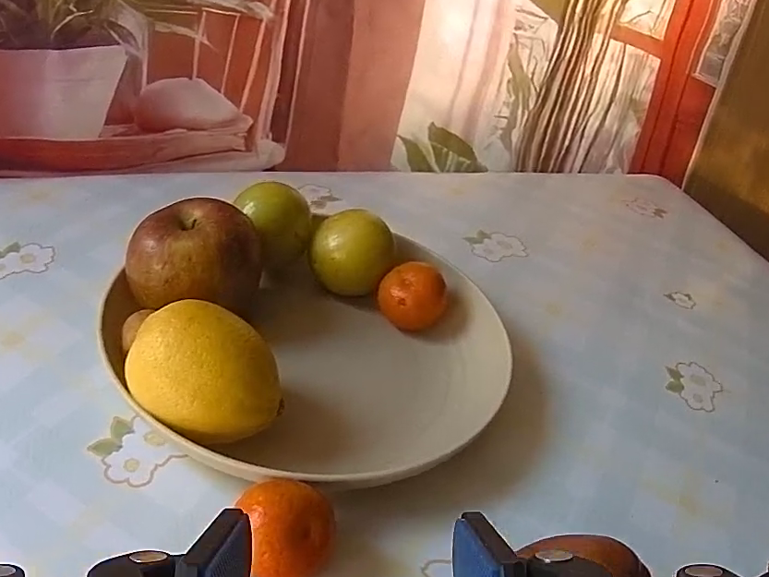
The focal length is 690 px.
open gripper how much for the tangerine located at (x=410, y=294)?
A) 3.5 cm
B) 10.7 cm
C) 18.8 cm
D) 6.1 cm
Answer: A
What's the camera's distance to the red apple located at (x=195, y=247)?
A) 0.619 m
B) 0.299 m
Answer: B
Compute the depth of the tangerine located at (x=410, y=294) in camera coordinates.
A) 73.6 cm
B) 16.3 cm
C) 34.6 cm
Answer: C
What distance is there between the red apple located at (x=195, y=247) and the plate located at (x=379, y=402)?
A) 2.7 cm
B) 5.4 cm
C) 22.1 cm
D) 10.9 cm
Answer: D
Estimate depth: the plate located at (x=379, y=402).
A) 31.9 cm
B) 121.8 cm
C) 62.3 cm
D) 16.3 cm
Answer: A
